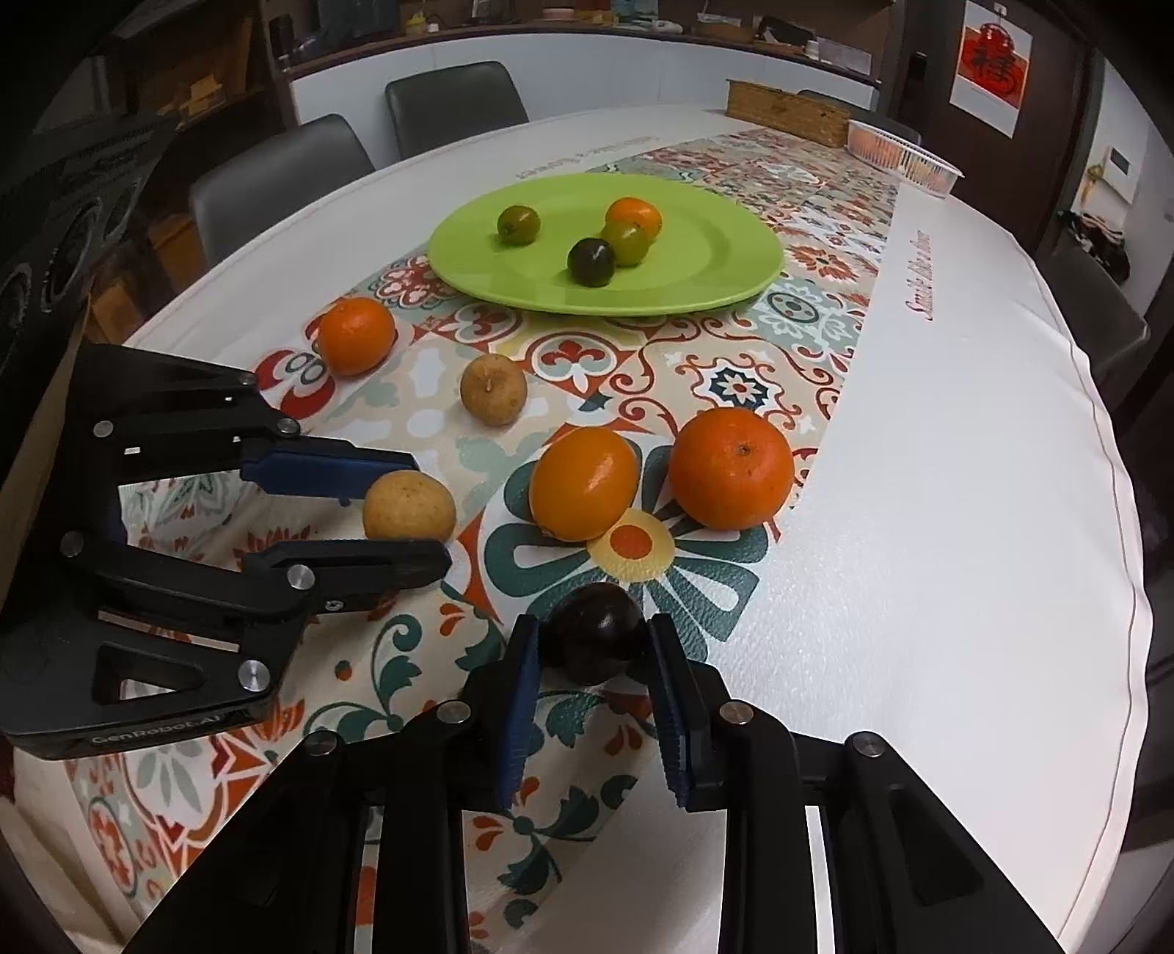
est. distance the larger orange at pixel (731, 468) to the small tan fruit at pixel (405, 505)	3.8 in
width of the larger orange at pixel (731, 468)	1.6 in
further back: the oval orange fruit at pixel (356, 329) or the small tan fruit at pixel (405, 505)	the oval orange fruit
